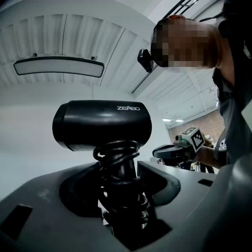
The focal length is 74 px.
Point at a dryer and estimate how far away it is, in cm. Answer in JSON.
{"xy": [103, 125], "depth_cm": 9.3}
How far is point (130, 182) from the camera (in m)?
0.08
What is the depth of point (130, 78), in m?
1.28
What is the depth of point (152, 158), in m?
1.33
